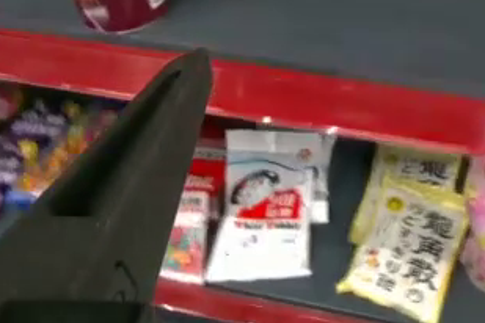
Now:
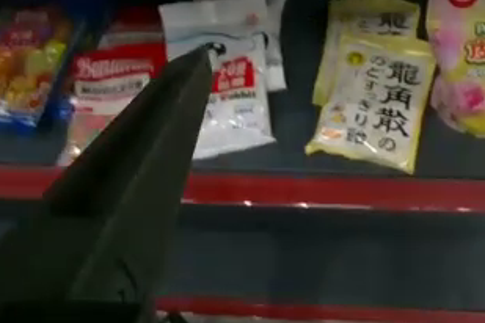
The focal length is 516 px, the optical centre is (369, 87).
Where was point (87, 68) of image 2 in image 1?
hidden
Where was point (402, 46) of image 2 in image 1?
[440, 197]
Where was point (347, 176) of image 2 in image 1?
[373, 321]
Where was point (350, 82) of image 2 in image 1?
[387, 227]
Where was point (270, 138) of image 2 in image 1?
[307, 271]
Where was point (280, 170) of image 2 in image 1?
[311, 304]
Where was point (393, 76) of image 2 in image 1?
[427, 226]
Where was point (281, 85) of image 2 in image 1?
[324, 219]
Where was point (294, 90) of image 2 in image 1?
[334, 223]
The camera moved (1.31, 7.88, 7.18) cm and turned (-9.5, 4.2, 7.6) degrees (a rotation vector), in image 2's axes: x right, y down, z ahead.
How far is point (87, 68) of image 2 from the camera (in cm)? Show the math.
Match in image 1: hidden, so can't triangulate
Estimated depth ≈ 67.4 cm
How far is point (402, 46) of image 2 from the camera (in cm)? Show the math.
Match in image 1: (440, 197)
Lens distortion: small
Corrected for the turn = (440, 197) rotated by (9.5, -4.2, -7.6) degrees = (409, 102)
Parallax in y = 102 - 46 = 56 px
Pixels from centre = 102 - 87 = 15 px
Depth = (focal length * move down - pixels from centre * move ahead) / parallax = (516 * 7.88 - 15 * 7.18) / 56 = (4066.08 - 107.7) / 56 = 3958.38 / 56 = 70.7 cm
